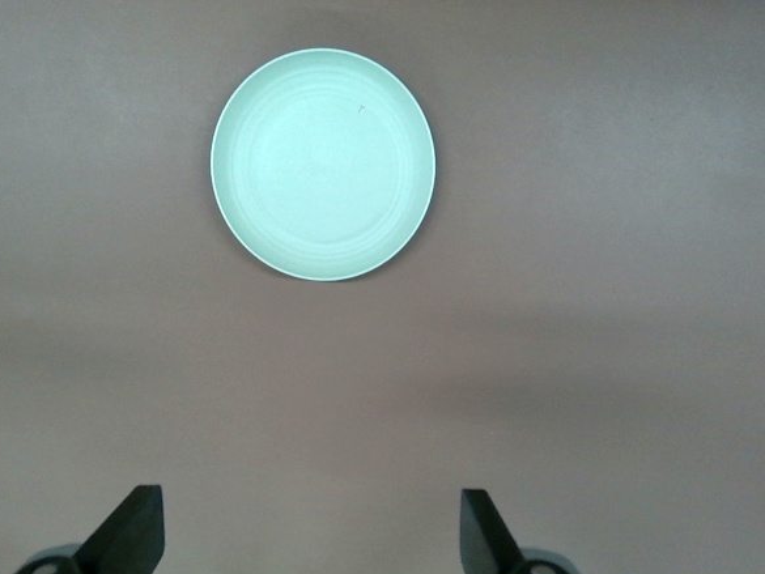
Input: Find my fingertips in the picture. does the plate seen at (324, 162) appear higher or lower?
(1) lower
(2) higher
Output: (2) higher
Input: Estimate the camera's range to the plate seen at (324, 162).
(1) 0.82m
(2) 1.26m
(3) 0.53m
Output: (3) 0.53m
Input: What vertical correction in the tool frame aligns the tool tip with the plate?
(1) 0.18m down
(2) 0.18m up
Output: (2) 0.18m up
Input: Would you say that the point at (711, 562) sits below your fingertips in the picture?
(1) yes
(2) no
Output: (1) yes
